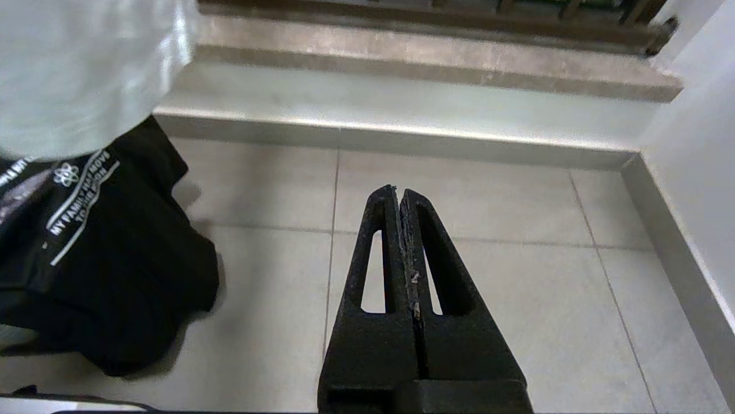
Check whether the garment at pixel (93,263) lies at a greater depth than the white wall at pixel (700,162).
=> no
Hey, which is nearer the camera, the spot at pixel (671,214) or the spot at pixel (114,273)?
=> the spot at pixel (114,273)
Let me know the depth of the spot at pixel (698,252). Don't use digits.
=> twenty-nine inches
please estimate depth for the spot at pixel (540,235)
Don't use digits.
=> thirty-three inches
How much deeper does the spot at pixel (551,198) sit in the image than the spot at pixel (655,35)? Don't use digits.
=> six inches
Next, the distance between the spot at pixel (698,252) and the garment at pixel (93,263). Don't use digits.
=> forty inches
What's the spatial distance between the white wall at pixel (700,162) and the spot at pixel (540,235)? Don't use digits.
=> thirteen inches
